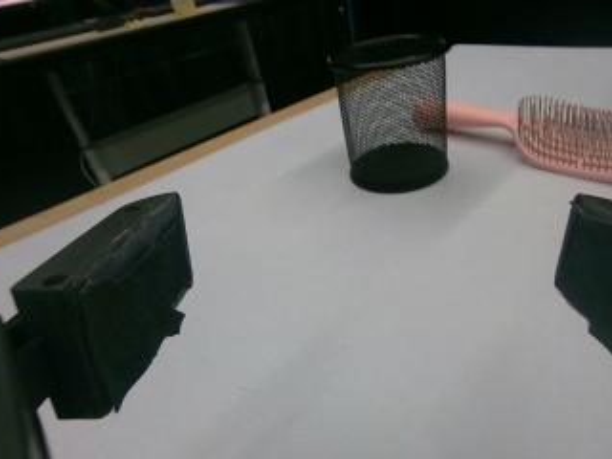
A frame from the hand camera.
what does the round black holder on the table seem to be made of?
metal mesh
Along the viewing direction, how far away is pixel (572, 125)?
Looks like 30.6 cm.
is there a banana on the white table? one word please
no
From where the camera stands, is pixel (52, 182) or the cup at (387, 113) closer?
I'd say the cup at (387, 113).
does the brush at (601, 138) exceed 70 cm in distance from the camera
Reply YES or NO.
NO
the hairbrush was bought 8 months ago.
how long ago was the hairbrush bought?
8 months ago
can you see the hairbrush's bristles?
yes, you can
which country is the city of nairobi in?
kenya
